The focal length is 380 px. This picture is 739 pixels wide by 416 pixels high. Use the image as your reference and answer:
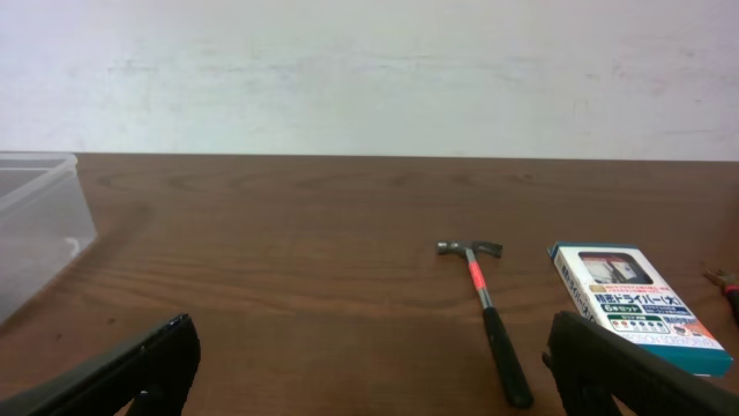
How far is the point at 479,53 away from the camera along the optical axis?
531 millimetres

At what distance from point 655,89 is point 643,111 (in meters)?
0.03

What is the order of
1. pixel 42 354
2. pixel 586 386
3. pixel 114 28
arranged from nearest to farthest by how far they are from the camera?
pixel 586 386 → pixel 42 354 → pixel 114 28

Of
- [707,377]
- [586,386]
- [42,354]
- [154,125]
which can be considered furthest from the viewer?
[154,125]

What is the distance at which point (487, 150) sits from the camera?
60.5cm

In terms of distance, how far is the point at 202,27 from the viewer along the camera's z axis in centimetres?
53.6

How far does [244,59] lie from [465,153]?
0.37 m

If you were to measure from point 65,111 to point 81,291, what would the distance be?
0.42 metres

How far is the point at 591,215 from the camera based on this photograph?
0.46 metres

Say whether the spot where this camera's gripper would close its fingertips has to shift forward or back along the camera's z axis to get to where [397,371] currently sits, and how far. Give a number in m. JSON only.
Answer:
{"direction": "forward", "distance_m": 0.182}

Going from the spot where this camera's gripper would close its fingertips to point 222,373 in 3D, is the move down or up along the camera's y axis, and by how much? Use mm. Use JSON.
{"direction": "down", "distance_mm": 89}

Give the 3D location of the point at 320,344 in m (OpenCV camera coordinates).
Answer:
(-0.036, 0.110, 0.298)

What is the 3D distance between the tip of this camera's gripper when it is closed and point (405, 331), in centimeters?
22.7

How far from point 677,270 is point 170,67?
69.7cm

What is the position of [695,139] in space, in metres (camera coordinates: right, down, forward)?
(0.509, -0.103, 0.572)

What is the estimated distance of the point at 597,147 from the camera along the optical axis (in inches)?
23.20

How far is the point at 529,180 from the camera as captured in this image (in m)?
0.54

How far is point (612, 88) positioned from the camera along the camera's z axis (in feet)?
1.78

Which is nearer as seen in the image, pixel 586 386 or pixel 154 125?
pixel 586 386

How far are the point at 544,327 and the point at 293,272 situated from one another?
0.23 metres

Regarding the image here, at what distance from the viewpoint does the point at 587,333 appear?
8.0 cm

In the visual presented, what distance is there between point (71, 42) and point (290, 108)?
33.9cm

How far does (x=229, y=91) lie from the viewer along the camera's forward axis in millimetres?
582

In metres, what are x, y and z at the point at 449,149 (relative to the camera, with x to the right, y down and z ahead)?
(0.136, -0.092, 0.608)

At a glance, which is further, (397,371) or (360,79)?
(360,79)

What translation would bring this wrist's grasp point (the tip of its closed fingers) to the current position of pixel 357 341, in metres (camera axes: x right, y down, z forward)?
(-0.007, 0.074, 0.206)

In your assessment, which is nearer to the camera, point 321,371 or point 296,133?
point 321,371
